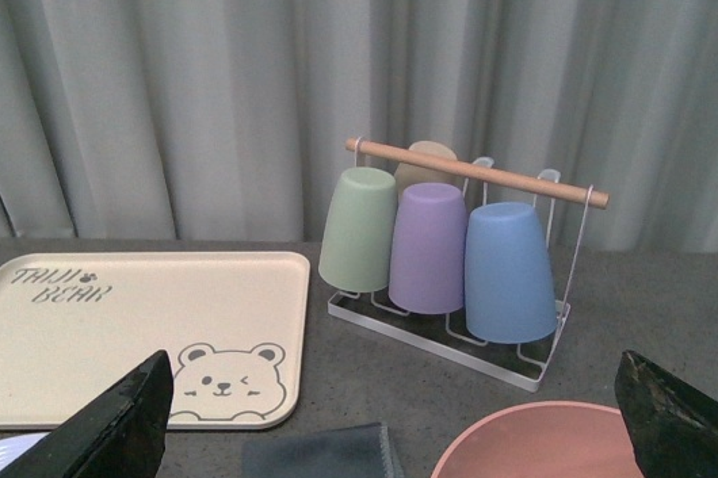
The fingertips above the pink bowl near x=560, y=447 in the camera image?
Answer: Yes
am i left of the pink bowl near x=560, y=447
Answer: Yes
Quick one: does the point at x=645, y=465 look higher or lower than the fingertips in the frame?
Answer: Lower
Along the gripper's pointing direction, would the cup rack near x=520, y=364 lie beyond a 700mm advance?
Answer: No
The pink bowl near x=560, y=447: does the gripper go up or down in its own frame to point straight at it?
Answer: Down
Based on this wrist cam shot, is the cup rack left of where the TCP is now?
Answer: No
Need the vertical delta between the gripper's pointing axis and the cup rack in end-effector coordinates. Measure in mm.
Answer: 282mm down
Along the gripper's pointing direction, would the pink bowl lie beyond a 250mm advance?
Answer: No
